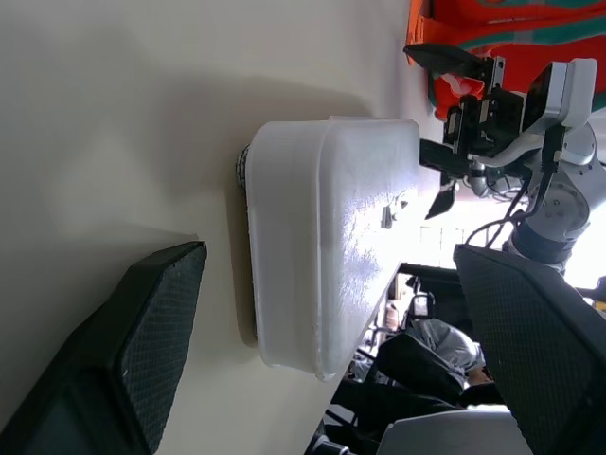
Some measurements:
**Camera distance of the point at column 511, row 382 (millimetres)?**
74 mm.

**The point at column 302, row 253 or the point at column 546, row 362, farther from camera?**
That would be the point at column 302, row 253.

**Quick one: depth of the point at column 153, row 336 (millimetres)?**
It's about 67 mm away.

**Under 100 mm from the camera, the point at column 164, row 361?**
Yes.

